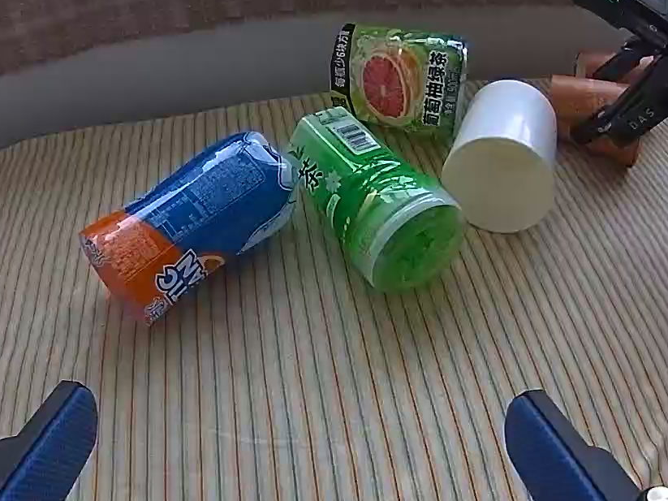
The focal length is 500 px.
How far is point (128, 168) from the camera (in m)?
0.386
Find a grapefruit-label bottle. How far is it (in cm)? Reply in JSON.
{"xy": [403, 78], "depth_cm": 33.6}
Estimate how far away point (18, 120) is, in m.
0.444
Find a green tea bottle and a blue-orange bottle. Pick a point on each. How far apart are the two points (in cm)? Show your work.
Green tea bottle: at (375, 200), depth ≈ 26.1 cm
Blue-orange bottle: at (188, 224), depth ≈ 26.2 cm
Offset in the image plane ≈ 10.0 cm
Depth offset = 26.2 - 26.1 = 0.1 cm
Straight-line distance = √(offset in the image plane² + depth offset²) = √(10.0² + 0.1²) = 10.0 cm
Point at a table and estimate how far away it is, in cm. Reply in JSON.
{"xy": [294, 468], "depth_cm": 22.8}
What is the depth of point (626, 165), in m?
0.353
